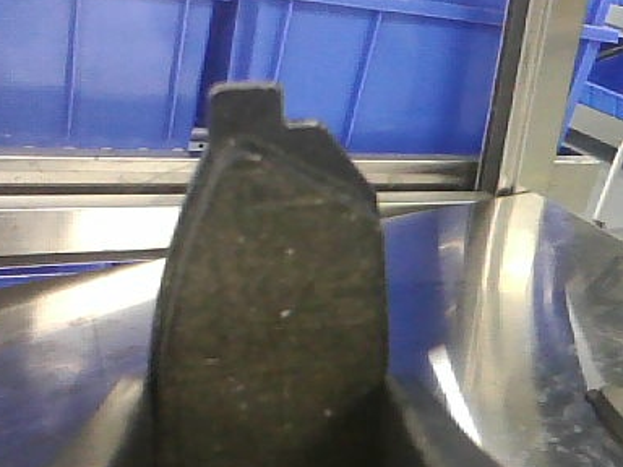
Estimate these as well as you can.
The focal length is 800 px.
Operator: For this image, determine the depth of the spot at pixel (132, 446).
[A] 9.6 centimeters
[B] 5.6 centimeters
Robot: [A] 9.6 centimeters
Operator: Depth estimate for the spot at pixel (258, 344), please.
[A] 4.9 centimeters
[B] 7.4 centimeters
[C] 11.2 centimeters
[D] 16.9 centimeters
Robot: [C] 11.2 centimeters
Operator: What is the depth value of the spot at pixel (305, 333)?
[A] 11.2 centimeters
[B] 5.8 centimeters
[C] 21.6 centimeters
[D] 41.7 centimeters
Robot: [A] 11.2 centimeters
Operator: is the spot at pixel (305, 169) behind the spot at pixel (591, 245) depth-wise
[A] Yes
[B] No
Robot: [B] No
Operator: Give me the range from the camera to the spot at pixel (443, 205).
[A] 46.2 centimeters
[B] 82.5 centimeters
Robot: [B] 82.5 centimeters
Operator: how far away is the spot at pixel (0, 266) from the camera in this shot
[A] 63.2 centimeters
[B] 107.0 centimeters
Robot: [A] 63.2 centimeters
